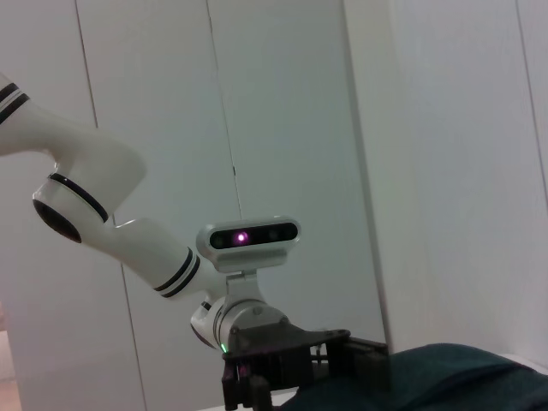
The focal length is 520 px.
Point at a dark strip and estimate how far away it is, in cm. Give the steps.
Location: (56, 177)
Endpoints: (53, 173), (108, 216)
Apparent size = sqrt((108 - 53)**2 + (216 - 173)**2) = 70 px
True size ~ 6.6 cm
Depth = focal length * true size / apparent size = 520 * 6.6 / 70 = 49.0 cm
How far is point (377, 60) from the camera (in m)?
1.067
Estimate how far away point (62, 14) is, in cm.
116.6
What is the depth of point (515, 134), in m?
0.687
